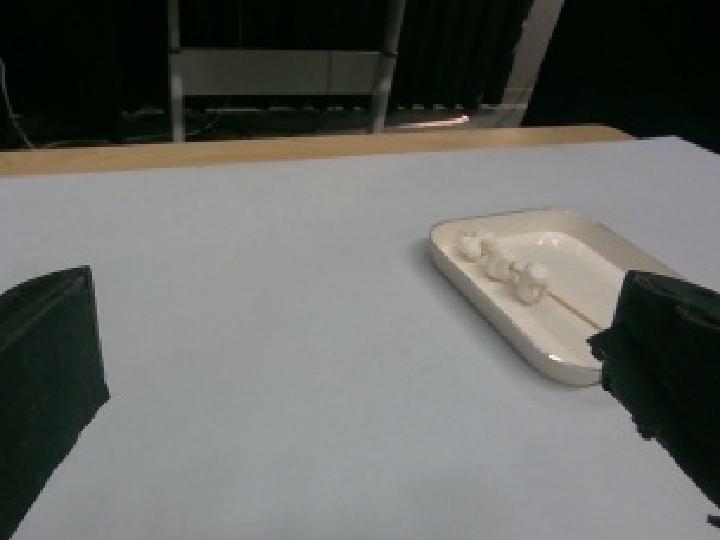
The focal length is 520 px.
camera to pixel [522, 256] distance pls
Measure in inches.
15.3 inches

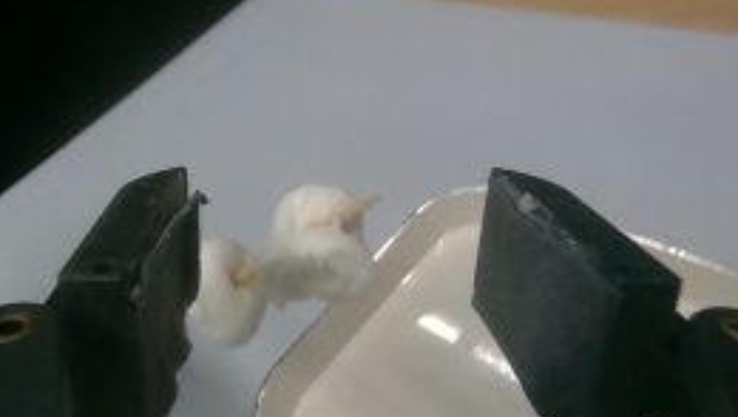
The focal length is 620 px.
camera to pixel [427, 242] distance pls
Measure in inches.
11.5 inches

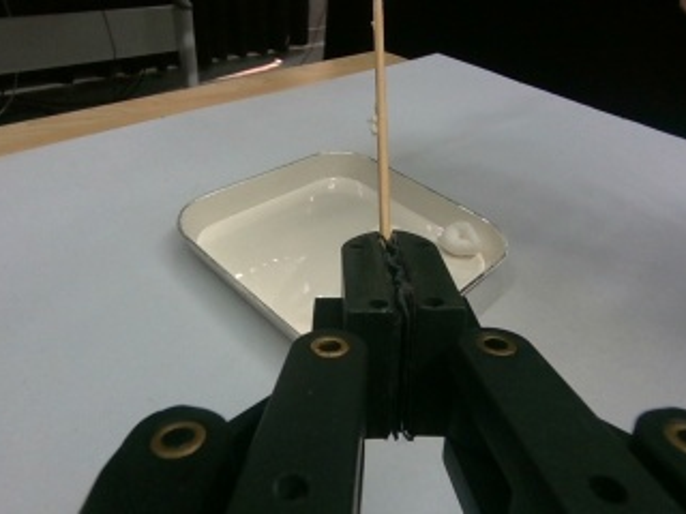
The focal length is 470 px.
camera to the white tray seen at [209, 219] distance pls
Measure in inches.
11.1 inches

